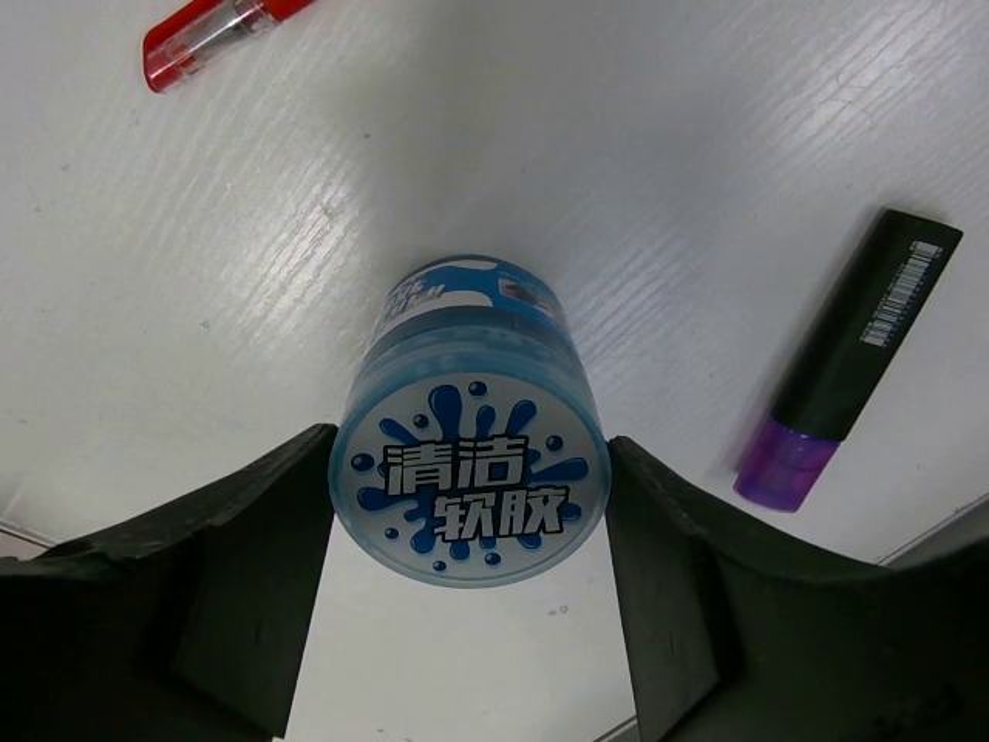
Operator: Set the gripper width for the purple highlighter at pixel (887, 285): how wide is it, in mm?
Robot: 24
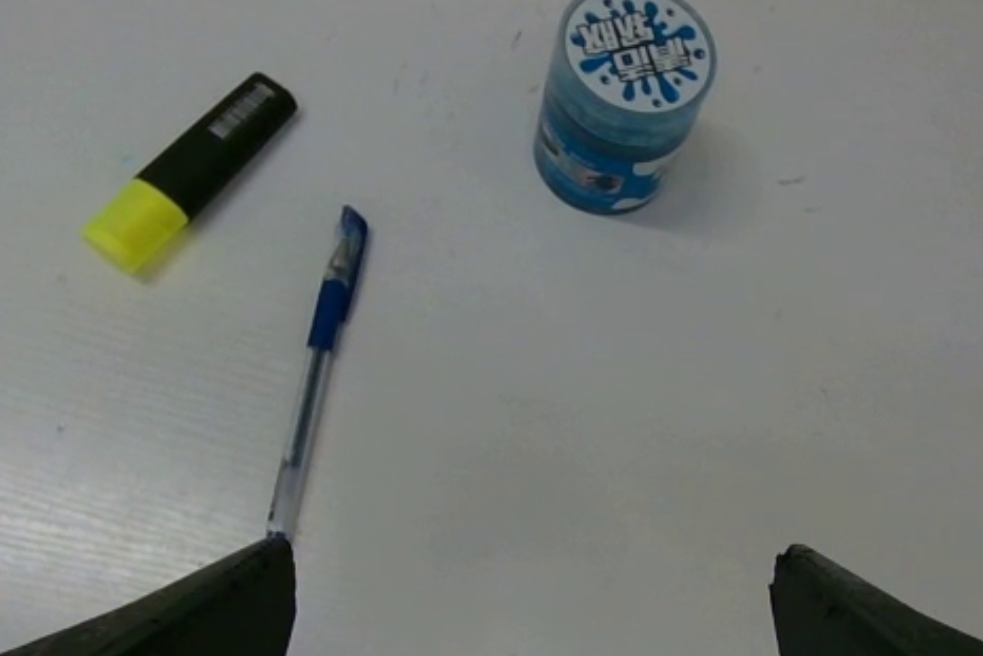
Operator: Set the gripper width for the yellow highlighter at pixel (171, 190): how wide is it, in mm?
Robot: 25
